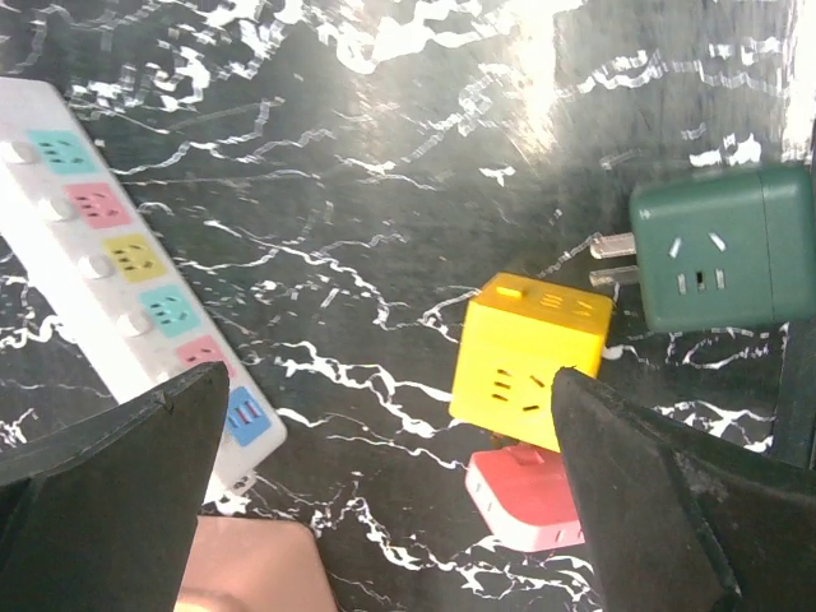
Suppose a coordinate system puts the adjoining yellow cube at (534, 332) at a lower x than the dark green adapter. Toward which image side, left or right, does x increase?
Right.
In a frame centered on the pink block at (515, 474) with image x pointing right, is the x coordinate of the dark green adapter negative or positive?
Positive.
